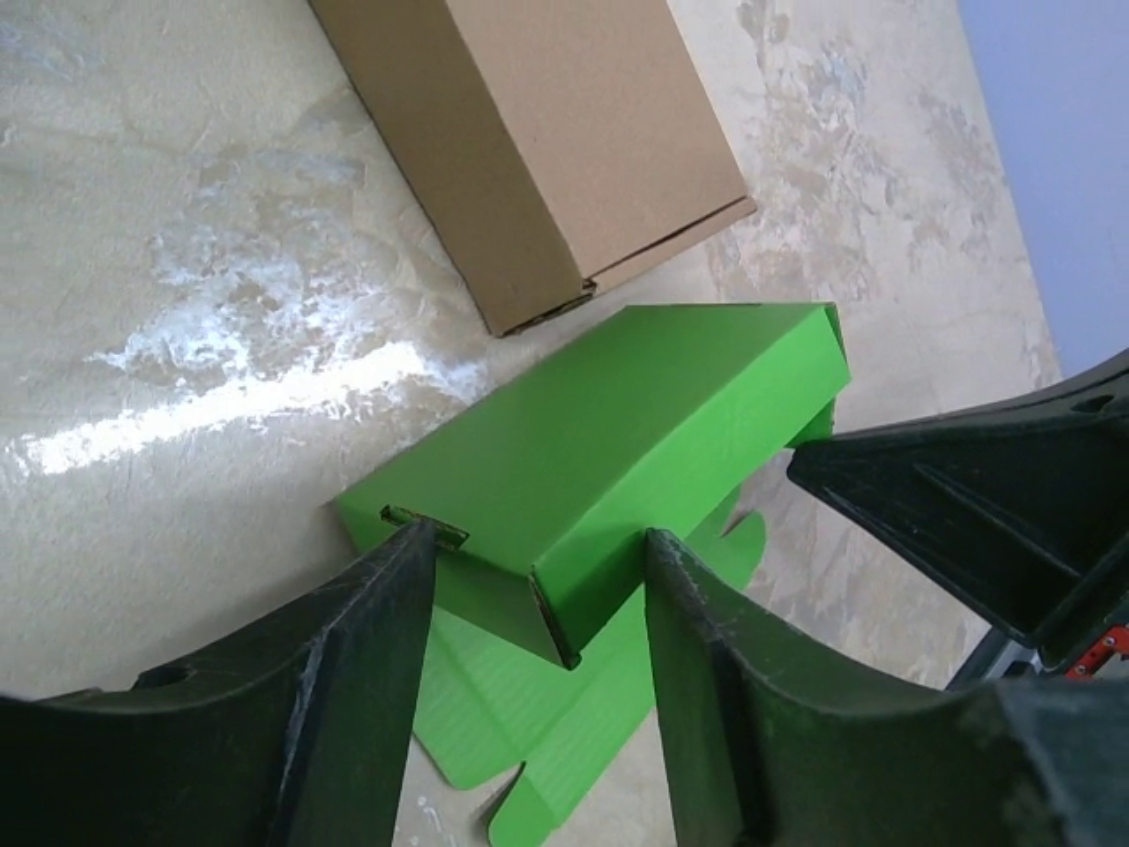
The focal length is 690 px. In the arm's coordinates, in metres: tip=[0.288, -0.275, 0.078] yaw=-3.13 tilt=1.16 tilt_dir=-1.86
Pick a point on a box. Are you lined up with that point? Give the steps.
Box: at (551, 131)
Spot straight below the gripper: (537, 542)
Error right in the image ~ 0.009 m
Error up in the image ~ 0.112 m
Image right, in the arm's axes = (cos(yaw), sin(yaw)) = (cos(-3.13), sin(-3.13)) = (-1.000, -0.012)
Image up, in the arm's axes = (-sin(yaw), cos(yaw)) = (0.012, -1.000)
Move = error right * image right + error up * image up = 0.009 * (-1.000, -0.012) + 0.112 * (0.012, -1.000) = (-0.008, -0.112) m
Target = tip + move = (0.288, -0.275) + (-0.008, -0.112) = (0.280, -0.387) m
Length of the move = sqrt((-0.008)**2 + (-0.112)**2) = 0.112 m
Lined up (within 0.02 m)? 0.112 >= 0.02, so no
